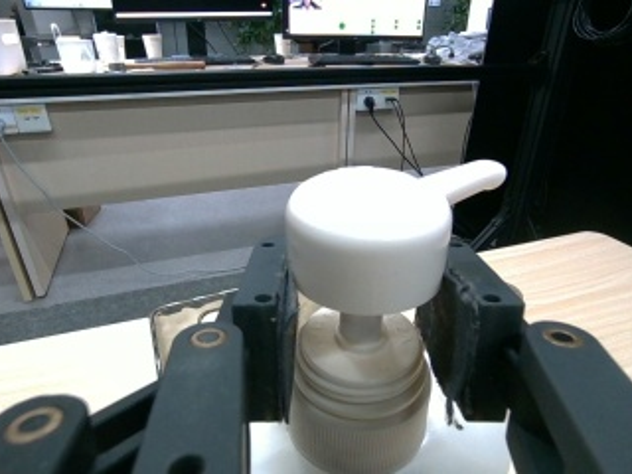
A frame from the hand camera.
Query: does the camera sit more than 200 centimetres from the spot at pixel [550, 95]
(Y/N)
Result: N
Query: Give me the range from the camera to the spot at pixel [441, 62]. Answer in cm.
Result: 166.2 centimetres
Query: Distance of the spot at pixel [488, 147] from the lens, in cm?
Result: 135.8 centimetres
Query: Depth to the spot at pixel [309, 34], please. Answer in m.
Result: 1.670 metres
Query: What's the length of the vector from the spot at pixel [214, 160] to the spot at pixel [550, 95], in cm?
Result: 108.8 centimetres
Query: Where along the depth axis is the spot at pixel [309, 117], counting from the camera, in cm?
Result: 154.9 centimetres
